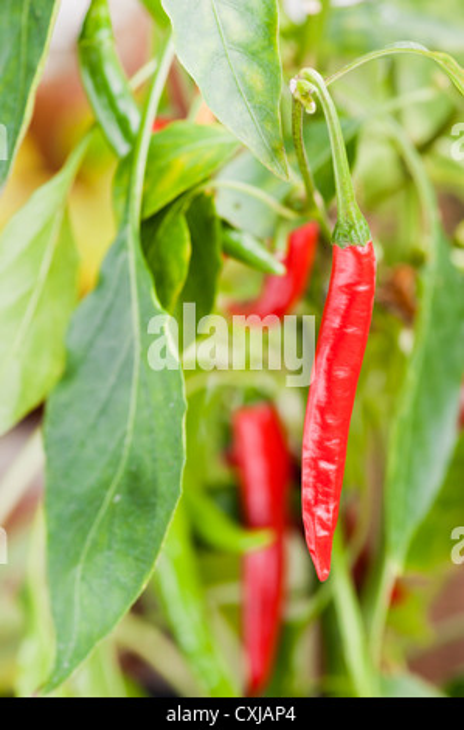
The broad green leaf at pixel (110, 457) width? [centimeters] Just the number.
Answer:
3.3
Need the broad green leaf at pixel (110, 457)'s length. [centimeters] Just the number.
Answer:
11.3
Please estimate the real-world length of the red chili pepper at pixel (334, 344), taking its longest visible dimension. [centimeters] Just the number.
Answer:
10.8
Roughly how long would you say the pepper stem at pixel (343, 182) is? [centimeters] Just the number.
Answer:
3.8
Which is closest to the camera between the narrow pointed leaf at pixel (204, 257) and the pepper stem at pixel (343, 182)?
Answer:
pepper stem
